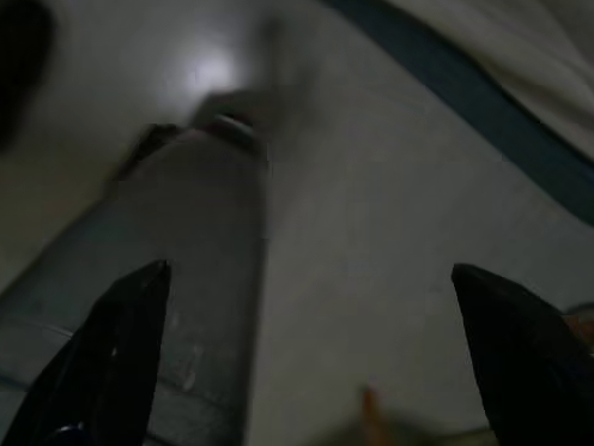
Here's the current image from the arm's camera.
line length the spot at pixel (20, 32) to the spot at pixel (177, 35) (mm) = 178
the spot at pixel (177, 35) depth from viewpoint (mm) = 562
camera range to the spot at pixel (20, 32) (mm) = 537
